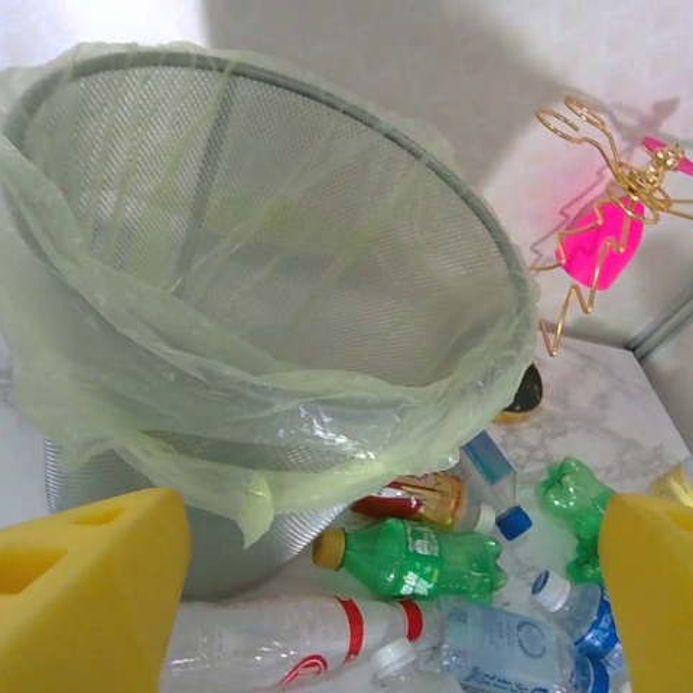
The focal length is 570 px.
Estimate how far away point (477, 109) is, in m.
0.59
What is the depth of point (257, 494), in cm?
24.5
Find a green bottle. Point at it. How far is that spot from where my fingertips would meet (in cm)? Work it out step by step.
Where the fingertips would meet: at (395, 520), depth ≈ 9.5 cm
Green bottle: at (399, 556), depth ≈ 43.4 cm
Ahead = object depth - fingertip depth = 43.4 - 9.5 = 33.9 cm
Right of the fingertips ≈ 0.7 cm
Down from the fingertips ≈ 13.4 cm
Total distance = √(ahead² + right² + down²) = √(33.9² + 0.7² + 13.4²) = 36.5 cm
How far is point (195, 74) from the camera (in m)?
0.33
